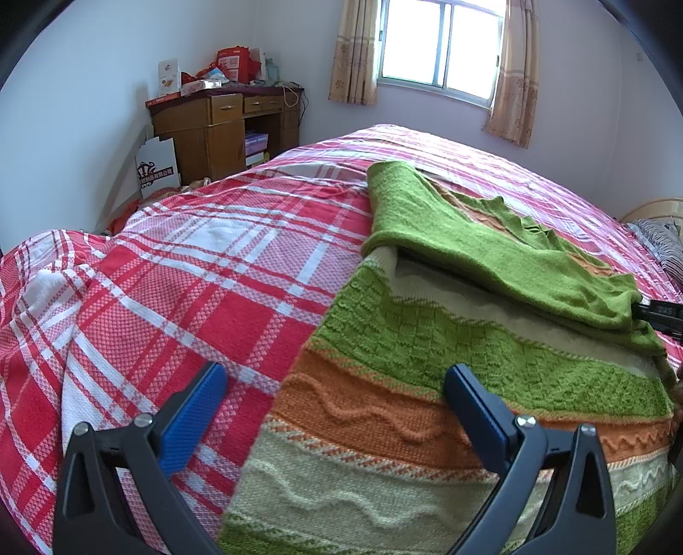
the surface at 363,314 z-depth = 4.8 in.
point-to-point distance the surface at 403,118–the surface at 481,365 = 85.9 in.
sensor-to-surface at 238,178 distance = 11.2 in.
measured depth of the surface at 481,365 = 4.4 in.
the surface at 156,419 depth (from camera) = 2.5 in.
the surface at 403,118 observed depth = 67.2 in.
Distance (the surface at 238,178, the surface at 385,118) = 78.8 in.
